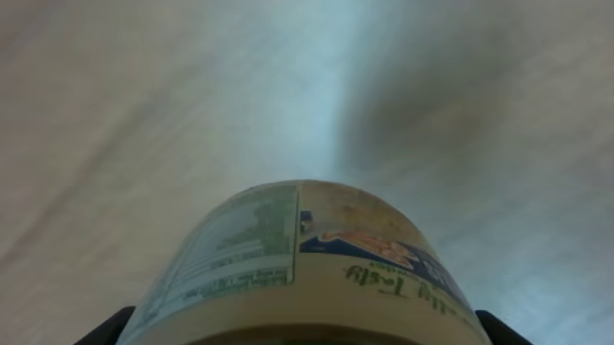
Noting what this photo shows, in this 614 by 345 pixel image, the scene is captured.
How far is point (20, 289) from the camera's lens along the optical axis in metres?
0.369

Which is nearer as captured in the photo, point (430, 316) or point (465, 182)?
point (430, 316)

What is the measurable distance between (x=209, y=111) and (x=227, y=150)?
29 millimetres

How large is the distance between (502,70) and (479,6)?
0.042 metres

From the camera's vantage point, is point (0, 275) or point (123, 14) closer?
point (123, 14)

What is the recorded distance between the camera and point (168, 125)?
31.8 cm

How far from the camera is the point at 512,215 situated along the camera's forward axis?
0.968ft

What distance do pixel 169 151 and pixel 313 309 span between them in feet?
0.913

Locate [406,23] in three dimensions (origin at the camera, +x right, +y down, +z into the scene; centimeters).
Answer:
(6.2, -9.3, 27.9)

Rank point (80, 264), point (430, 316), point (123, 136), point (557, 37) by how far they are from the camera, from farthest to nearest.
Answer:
point (80, 264) → point (123, 136) → point (557, 37) → point (430, 316)

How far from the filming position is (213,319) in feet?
0.213

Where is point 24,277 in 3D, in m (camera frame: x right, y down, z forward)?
(-0.227, 0.084, 0.366)

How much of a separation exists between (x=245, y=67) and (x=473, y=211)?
0.585ft

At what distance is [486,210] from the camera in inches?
11.68

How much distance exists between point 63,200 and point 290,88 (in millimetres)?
195

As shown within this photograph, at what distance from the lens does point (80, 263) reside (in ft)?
1.163

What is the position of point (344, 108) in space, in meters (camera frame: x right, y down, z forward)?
(0.025, -0.042, 0.297)

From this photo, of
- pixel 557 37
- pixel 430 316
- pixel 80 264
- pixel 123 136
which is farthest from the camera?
pixel 80 264

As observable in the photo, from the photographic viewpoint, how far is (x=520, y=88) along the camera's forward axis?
0.277 meters

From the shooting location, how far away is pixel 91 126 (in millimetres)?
328

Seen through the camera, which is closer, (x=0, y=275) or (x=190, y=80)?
(x=190, y=80)

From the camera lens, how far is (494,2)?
0.269m

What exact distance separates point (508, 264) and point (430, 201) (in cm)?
6.8
